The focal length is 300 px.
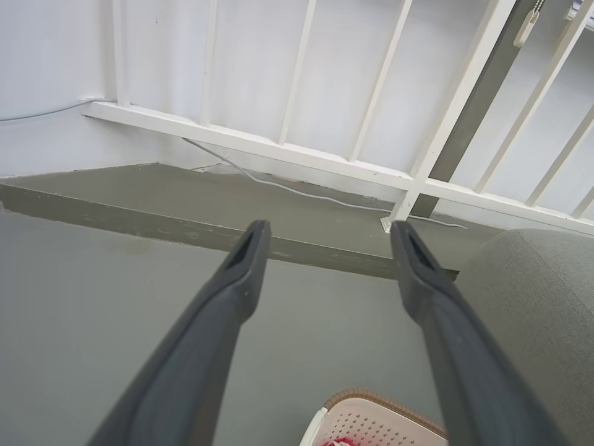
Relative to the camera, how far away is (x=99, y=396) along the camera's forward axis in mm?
479

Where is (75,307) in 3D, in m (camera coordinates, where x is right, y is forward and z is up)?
(-0.410, 0.585, -0.156)

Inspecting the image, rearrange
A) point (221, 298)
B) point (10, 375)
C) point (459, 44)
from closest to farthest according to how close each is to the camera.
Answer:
point (221, 298)
point (10, 375)
point (459, 44)

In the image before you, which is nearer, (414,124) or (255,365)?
(255,365)

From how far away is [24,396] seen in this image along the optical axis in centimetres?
45.6

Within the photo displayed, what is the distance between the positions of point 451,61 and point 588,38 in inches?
14.79

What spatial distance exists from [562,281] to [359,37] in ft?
2.520

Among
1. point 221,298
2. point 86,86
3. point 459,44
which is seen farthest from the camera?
point 459,44

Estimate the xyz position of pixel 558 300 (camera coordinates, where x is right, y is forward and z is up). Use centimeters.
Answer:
(40.8, 44.0, -12.2)

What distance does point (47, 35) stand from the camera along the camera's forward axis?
58.9 centimetres

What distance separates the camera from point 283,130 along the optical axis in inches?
29.06

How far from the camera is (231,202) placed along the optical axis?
33.03 inches

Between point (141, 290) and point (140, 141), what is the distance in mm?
432

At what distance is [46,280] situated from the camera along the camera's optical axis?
0.614 metres

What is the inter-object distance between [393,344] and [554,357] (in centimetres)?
31.0

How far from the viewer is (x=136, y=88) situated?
0.756m

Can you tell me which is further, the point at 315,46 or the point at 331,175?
the point at 331,175

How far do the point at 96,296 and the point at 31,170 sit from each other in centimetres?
36.6

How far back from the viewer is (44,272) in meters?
0.626

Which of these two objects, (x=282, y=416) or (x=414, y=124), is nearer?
(x=282, y=416)

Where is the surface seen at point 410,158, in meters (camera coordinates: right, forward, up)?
(0.399, 1.035, 0.227)

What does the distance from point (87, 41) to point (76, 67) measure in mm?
59

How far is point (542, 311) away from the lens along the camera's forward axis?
1.484ft
